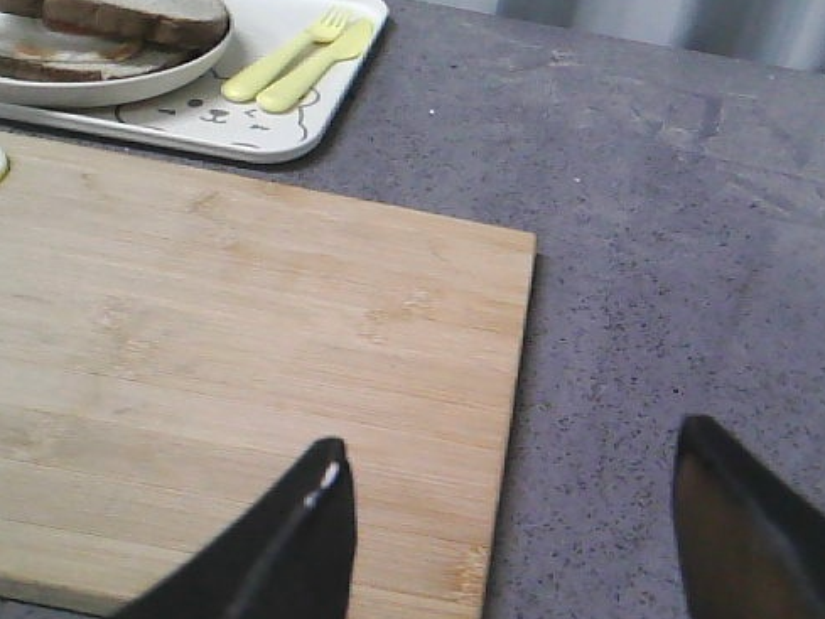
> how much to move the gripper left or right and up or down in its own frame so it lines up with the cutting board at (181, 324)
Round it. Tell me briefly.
Move 15 centimeters to the left and 8 centimeters down.
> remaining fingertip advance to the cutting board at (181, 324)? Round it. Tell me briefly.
Roughly 23 centimeters ahead of the tips.
